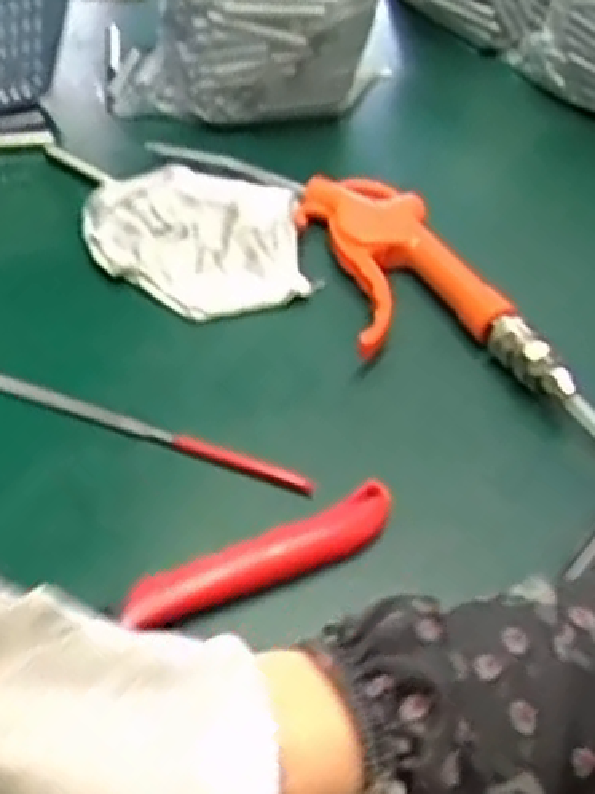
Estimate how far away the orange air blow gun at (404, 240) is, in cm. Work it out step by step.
Edge pixels: (364, 177), (558, 399)
True span ≈ 14.6 cm
Span in pixels = sqrt((558 - 364)^2 + (399 - 177)^2) = 295 px
Focal length ≈ 1070 px
Distance from the camera = focal length * true span / span in pixels = 1070 * 14.6 / 295 = 53.0 cm
